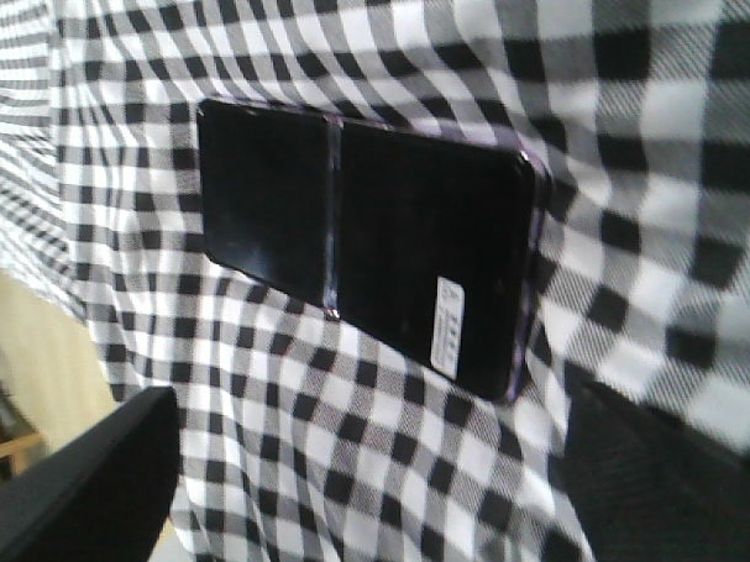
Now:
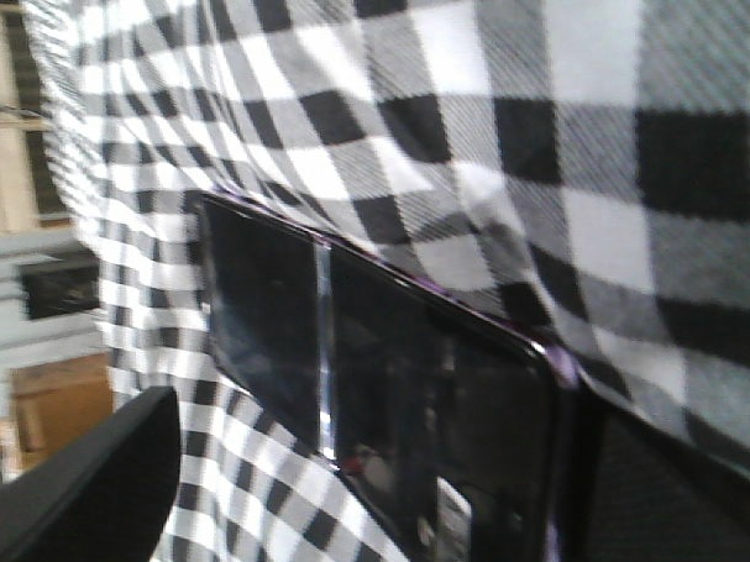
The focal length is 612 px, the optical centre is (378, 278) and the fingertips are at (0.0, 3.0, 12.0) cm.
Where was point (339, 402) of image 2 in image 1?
[341, 254]
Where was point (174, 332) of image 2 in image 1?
[158, 235]
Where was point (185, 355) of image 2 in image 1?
[169, 254]
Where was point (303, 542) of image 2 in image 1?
[310, 369]
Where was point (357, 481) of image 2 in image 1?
[356, 312]
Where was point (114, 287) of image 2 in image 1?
[78, 207]
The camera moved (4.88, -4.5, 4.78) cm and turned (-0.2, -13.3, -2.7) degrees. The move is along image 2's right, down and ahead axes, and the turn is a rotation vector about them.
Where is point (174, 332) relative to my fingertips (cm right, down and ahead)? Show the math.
Match in image 1: (158, 235)
Lens distortion: small
Without the rotation = (158, 235) rotated by (0.2, 13.3, 2.7) degrees = (311, 229)
Shift in x = 311 − 174 = 137 px
Pixels from centre = 311 − 378 = -67 px
Depth = (focal length × move right − pixels from centre × move ahead) ÷ shift = (612 × 4.88 − (-67) × 4.78) ÷ 137 = (2986.56 − (-320.26)) ÷ 137 = 3306.82 ÷ 137 = 24.1 cm
Right of the camera = (x − centre x) × depth ÷ focal length = (174 − 378) × 24.1 ÷ 612 = -8.0 cm
Down from the camera = (y − centre y) × depth ÷ focal length = (332 − 278) × 24.1 ÷ 612 = 2.1 cm
From the fingertips = (right, down, depth) − fingertips = (-8.0, 2.1, 24.1) − (0.0, 3.0, 12.0) = (-8.0, -0.9, 12.1) cm
If I closed now, would that point be between the fingertips? no
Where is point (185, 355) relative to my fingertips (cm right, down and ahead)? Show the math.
Match in image 1: (169, 254)
Lens distortion: small
Without the rotation = (169, 254) rotated by (0.2, 13.3, 2.7) degrees = (320, 247)
Shift in x = 320 − 185 = 135 px
Pixels from centre = 320 − 378 = -58 px
Depth = (focal length × move right − pixels from centre × move ahead) ÷ shift = (612 × 4.88 − (-58) × 4.78) ÷ 135 = (2986.56 − (-277.24)) ÷ 135 = 3263.8 ÷ 135 = 24.2 cm
Right of the camera = (x − centre x) × depth ÷ focal length = (185 − 378) × 24.2 ÷ 612 = -7.6 cm
Down from the camera = (y − centre y) × depth ÷ focal length = (355 − 278) × 24.2 ÷ 612 = 3.0 cm
From the fingertips = (right, down, depth) − fingertips = (-7.6, 3.0, 24.2) − (0.0, 3.0, 12.0) = (-7.6, 0.0, 12.2) cm
If I closed now, would that point be between the fingertips? no
